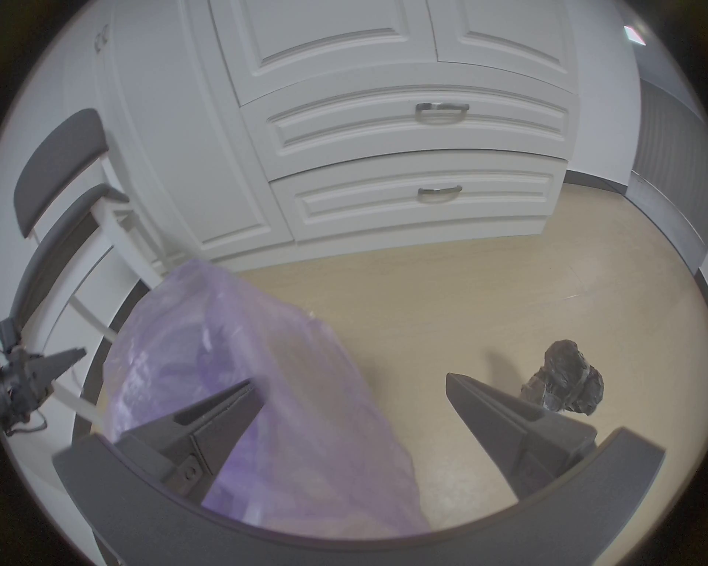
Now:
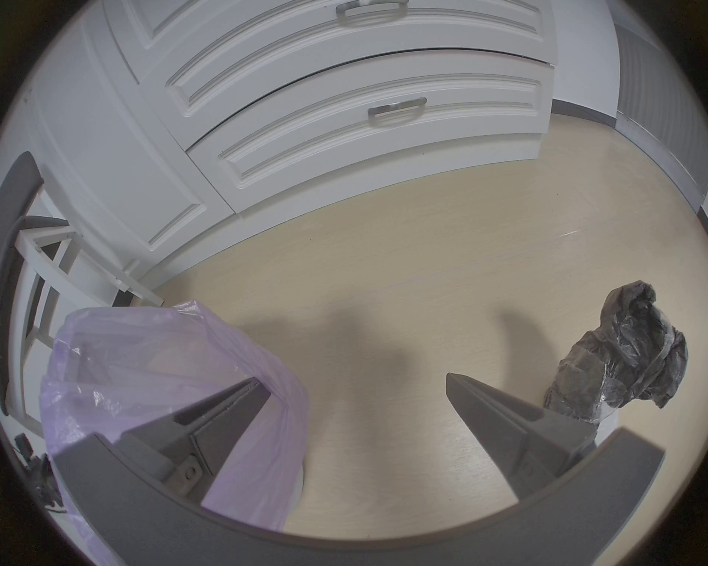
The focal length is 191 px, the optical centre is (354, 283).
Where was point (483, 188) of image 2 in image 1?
[492, 259]
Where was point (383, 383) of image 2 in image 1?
[403, 390]
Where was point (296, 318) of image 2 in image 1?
[340, 336]
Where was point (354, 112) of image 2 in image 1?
[408, 189]
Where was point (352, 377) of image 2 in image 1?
[381, 383]
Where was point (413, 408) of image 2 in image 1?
[422, 408]
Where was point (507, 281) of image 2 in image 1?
[496, 332]
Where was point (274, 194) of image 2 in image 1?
[330, 234]
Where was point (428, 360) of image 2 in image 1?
[435, 378]
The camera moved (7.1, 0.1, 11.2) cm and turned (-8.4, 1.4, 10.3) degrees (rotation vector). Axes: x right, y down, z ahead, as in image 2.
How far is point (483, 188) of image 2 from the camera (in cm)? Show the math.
In image 1: (492, 259)
Lens distortion: too large to triangulate
Estimated depth ≈ 32.4 cm
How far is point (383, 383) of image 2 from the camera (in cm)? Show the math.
In image 1: (403, 390)
Lens distortion: too large to triangulate
Estimated depth ≈ 21.3 cm
